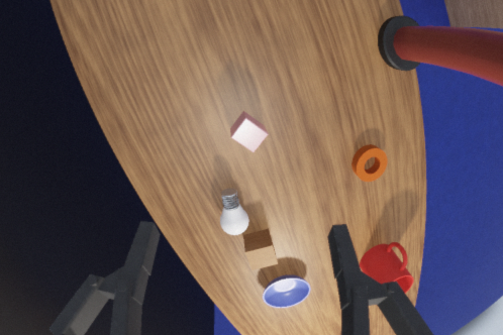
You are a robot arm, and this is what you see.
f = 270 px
(1) Checking alignment with the roll of tape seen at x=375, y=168: does the arm go left or right?
Solution: Right, that's it.
(2) Tell me whether the jaws would still fall short of the bulb once pushed 300 mm along their axis.
Solution: No
(3) State whether the cube seen at x=260, y=249 appears left or right of the gripper.
Solution: Right for the cube seen at x=260, y=249.
(4) Okay so which is closer to the fingers, the spot at x=176, y=219 or the block seen at x=248, y=131?
Solution: The block seen at x=248, y=131 is closer.
(5) Please say if the bulb is on the left or right of the tool.
Solution: Left.
(6) My fingers vs the spot at x=177, y=66: how far apart, left to right, in millimetres?
Solution: Something like 102 mm to the left.
